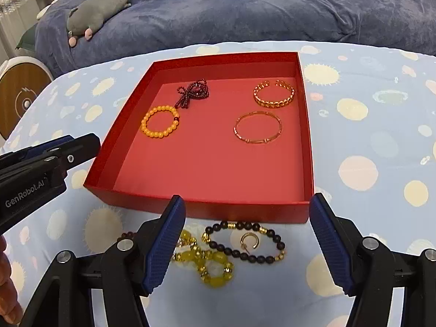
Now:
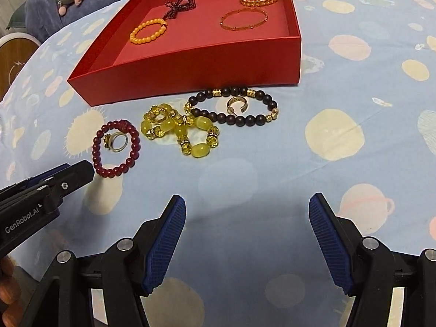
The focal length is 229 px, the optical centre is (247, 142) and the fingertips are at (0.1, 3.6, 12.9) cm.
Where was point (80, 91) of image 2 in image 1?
[94, 193]
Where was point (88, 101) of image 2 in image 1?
[104, 200]
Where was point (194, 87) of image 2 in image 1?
[210, 216]
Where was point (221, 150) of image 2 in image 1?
[234, 283]
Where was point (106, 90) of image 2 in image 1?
[123, 202]
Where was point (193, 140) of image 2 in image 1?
[210, 269]
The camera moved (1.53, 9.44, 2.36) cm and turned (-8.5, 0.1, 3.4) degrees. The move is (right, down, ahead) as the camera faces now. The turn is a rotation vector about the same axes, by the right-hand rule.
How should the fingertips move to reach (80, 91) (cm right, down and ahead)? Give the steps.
Match in image 1: (94, 193)
Lens distortion: too large to triangulate
Depth: about 20.1 cm
Right of the camera: about -18.7 cm
Down from the camera: about -5.6 cm
Offset = (right, down, depth) - fingertips = (-18.7, -5.6, 20.1) - (0.1, 3.6, 12.9) = (-18.8, -9.2, 7.2) cm
Would closing now pinch that exact spot? no
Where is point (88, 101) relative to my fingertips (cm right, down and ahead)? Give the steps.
Match in image 1: (104, 200)
Lens distortion: too large to triangulate
Depth: about 21.6 cm
Right of the camera: about -18.4 cm
Down from the camera: about -4.8 cm
Offset = (right, down, depth) - fingertips = (-18.4, -4.8, 21.6) - (0.1, 3.6, 12.9) = (-18.5, -8.4, 8.7) cm
Would closing now pinch that exact spot? no
